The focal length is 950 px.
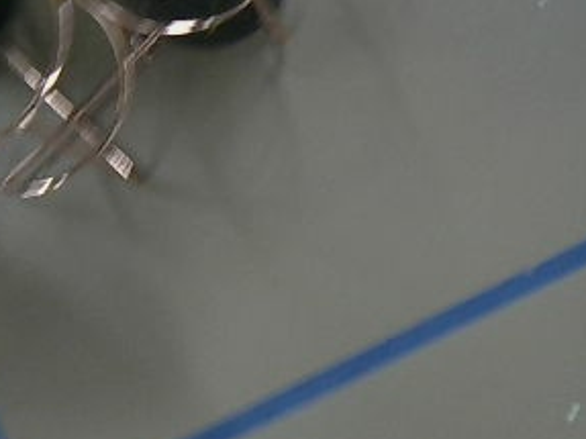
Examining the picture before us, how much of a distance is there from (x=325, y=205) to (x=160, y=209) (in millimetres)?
70

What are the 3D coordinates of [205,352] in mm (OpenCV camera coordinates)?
(-36, 55, 396)

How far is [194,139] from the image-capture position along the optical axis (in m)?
0.409

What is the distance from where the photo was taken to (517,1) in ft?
1.297

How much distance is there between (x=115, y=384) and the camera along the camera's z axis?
15.75 inches

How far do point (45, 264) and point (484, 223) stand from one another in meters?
0.185

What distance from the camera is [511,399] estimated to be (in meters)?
0.373

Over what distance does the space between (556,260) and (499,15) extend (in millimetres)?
106

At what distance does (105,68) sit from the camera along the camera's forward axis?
418 millimetres

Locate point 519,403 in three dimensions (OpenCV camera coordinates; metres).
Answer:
(0.090, 0.073, 0.373)

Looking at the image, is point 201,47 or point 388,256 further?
point 201,47

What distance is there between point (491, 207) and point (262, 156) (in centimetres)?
9.8

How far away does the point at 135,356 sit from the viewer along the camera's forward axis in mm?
400

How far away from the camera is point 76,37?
422mm

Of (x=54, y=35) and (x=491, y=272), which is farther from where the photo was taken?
(x=54, y=35)

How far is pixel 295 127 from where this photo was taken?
15.87 inches

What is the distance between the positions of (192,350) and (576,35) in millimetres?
207

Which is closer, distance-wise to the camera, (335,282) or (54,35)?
(335,282)

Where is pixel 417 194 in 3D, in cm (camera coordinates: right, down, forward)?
(5.2, -1.0, 39.1)

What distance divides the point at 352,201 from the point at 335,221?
0.011 m

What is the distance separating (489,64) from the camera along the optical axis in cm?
39.3
